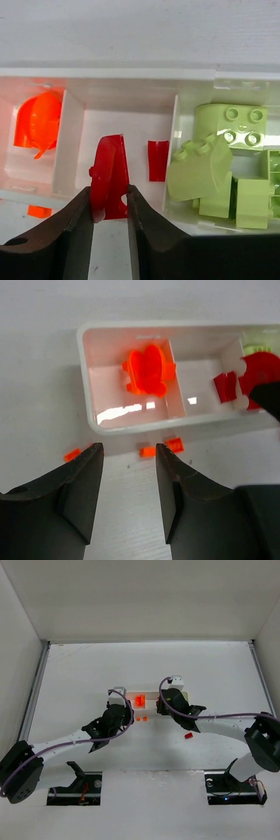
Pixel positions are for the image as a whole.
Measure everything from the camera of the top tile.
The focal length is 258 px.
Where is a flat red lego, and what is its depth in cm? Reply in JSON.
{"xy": [158, 159], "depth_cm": 20.2}
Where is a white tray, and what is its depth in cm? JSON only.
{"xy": [86, 73], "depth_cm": 17.5}
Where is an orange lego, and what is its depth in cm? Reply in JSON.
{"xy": [37, 127], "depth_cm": 19.7}
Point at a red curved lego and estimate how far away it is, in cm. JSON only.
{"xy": [111, 170], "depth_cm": 13.3}
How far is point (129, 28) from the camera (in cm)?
23.3
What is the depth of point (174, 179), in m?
0.16
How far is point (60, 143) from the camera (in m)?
0.20
